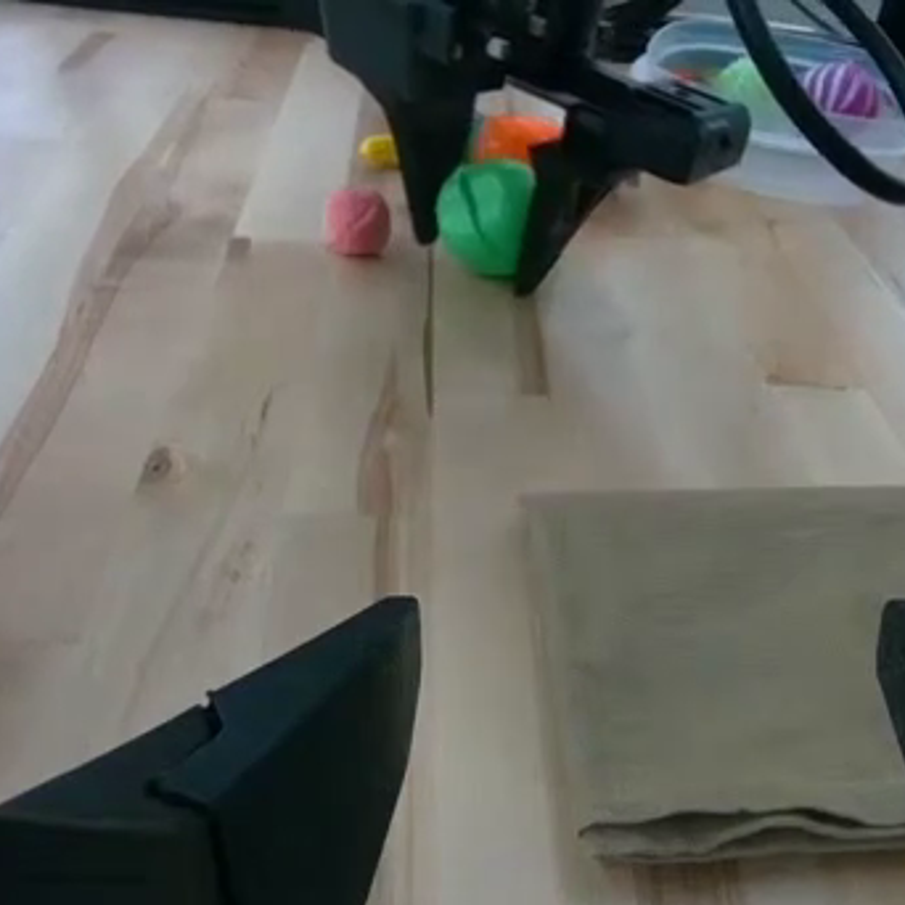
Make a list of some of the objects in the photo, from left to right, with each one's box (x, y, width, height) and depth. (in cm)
pink ball: [325, 188, 67, 69]; 36.0 cm
pink ball: [802, 61, 79, 58]; 52.4 cm

